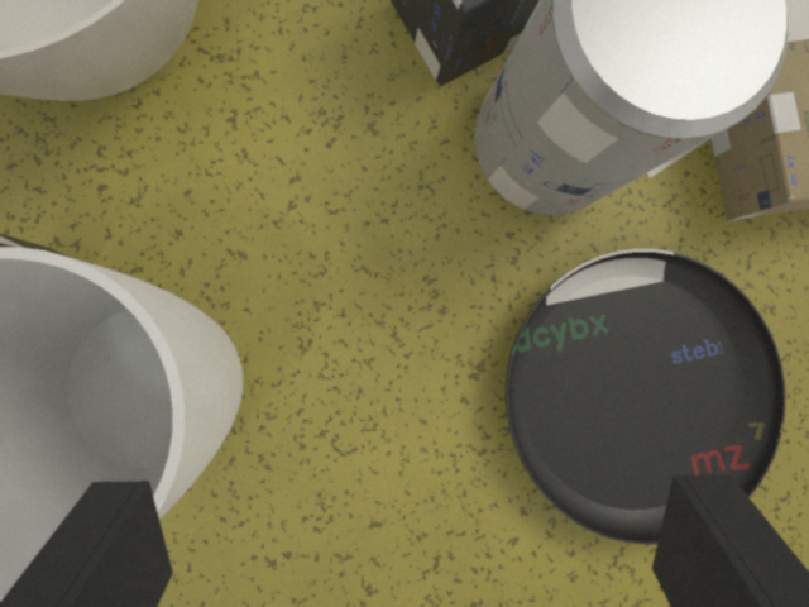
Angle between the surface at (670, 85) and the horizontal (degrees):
0
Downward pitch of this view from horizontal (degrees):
84
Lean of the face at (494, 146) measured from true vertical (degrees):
0
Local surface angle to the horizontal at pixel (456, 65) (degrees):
90
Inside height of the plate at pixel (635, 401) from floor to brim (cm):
1.3
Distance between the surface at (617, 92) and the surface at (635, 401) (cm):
15.9
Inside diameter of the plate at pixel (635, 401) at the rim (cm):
13.3
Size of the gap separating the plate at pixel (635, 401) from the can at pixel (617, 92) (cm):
2.4
